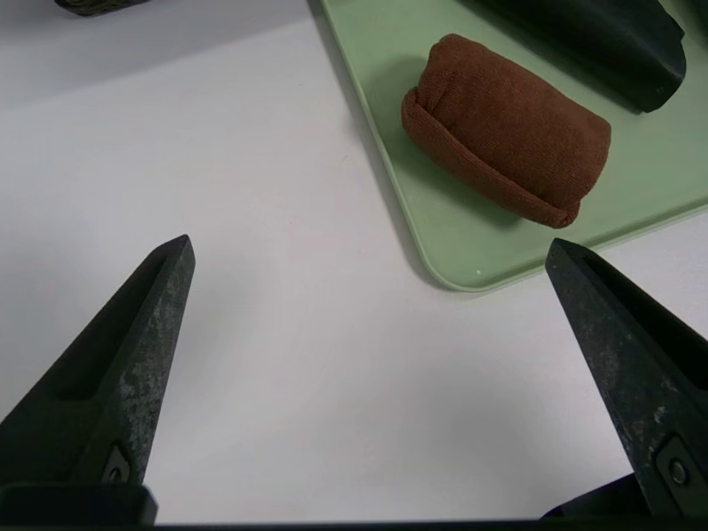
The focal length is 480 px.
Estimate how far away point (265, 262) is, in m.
0.308
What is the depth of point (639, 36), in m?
0.303
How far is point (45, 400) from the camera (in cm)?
7.3
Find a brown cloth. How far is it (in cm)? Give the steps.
Location: (512, 137)
Endpoints: (420, 80), (592, 186)
Apparent span = √((592 - 420)² + (186 - 80)²) = 202 px
Actual span ≈ 11.4 cm
Depth = focal length × actual span / apparent span = 480 × 11.4 / 202 = 27.1 cm
